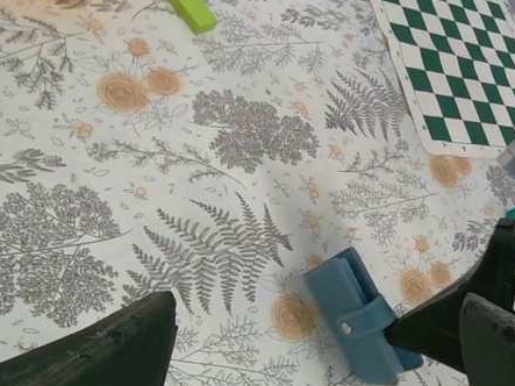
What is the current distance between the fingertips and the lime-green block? It measures 430 millimetres.
